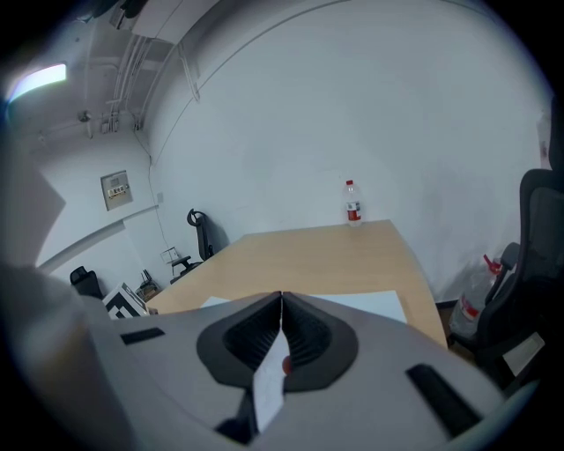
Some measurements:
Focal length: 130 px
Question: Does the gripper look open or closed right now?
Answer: Closed, or nearly so

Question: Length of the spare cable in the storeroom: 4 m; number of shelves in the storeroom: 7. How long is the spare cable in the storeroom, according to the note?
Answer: 4 m

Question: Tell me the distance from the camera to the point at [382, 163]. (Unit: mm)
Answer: 501 millimeters.

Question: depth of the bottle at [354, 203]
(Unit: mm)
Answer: 580 millimeters.

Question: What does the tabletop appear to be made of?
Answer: Light wood or wood-look laminate

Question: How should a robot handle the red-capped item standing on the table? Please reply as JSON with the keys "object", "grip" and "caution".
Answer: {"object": "clear bottle with a red cap", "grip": "hold it gently around the body and keep it upright", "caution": "avoid squeezing hard, as it could dent or slip"}

